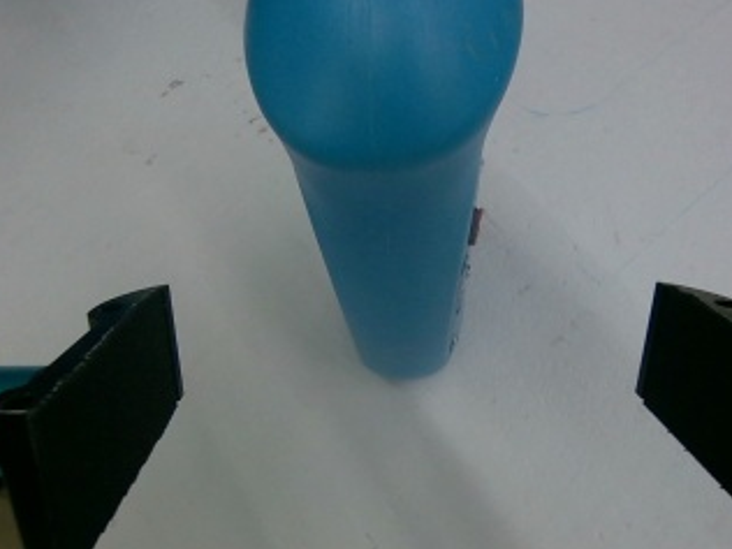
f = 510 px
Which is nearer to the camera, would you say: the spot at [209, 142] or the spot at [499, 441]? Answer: spot at [499, 441]
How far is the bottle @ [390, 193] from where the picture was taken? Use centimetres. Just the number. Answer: 9.4
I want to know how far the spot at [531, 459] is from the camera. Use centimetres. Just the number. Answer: 20.6
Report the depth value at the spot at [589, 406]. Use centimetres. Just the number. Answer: 21.2
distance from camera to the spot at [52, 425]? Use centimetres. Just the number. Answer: 6.0
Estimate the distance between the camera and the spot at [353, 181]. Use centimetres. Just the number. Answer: 9.1
